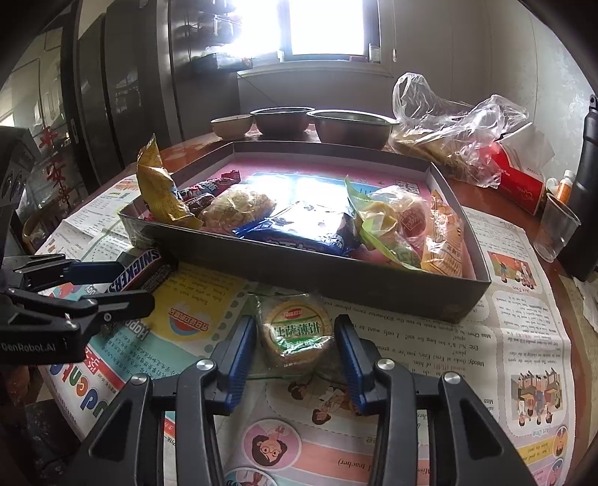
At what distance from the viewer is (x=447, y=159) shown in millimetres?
303

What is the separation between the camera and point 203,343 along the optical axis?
0.124 meters

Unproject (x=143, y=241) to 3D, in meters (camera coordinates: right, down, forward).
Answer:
(-0.141, -0.019, 0.177)

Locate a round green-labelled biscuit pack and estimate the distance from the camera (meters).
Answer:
(295, 333), 0.106 meters

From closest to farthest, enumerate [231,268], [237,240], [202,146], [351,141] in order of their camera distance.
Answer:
[237,240] → [231,268] → [351,141] → [202,146]

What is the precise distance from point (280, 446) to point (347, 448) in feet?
0.103

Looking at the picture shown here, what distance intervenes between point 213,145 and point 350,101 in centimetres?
98.3

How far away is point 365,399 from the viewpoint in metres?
0.065

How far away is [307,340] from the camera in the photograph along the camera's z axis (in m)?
0.102

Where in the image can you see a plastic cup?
[555, 228]

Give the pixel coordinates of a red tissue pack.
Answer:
(520, 180)

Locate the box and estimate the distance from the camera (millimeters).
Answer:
(336,277), 128 millimeters

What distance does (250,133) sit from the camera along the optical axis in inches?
22.43

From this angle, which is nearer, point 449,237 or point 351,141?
point 449,237

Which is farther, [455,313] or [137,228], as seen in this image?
[137,228]

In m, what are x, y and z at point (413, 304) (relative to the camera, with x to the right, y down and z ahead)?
(0.070, 0.026, 0.124)

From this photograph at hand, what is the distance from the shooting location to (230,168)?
0.303 metres

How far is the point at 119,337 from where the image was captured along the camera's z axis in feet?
0.400

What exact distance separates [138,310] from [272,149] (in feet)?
0.938

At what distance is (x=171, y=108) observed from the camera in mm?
714

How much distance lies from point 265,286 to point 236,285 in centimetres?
2.1
